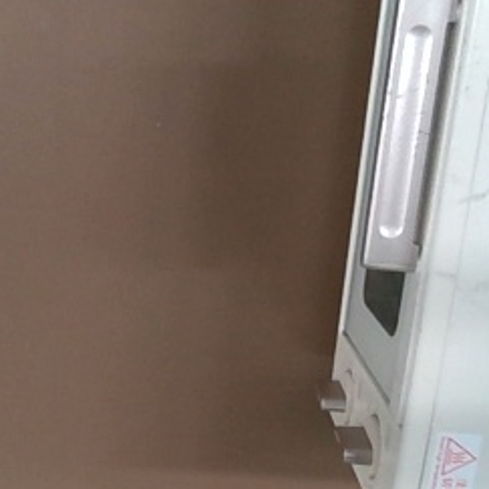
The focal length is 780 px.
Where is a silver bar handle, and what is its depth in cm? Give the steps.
Pixel: (427, 11)
Edges: (380, 123), (430, 131)
Span in the image = sqrt((430 - 380)**2 + (131 - 123)**2) = 51 px
True span ~ 2.4 cm
Distance = focal length * true span / span in the image = 780 * 2.4 / 51 = 36.7 cm
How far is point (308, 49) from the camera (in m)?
0.54
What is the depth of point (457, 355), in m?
0.38
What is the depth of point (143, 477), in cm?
62.5
